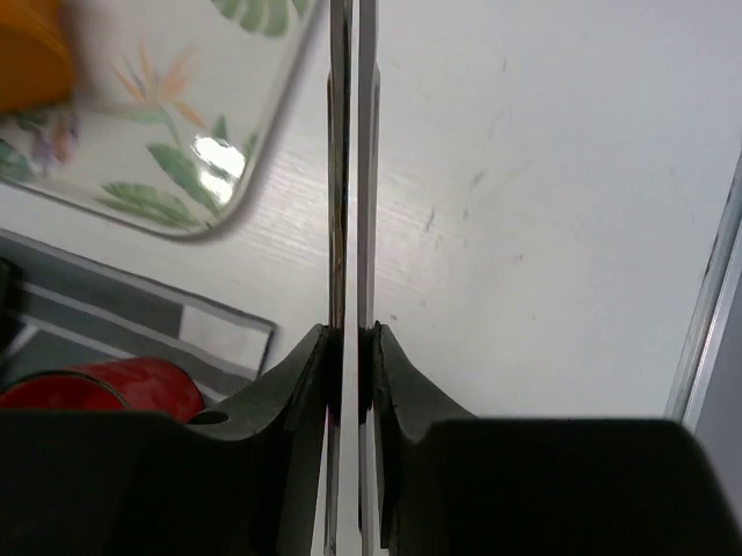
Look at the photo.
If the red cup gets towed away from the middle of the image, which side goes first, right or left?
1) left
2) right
1
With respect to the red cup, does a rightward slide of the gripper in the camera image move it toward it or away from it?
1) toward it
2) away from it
2
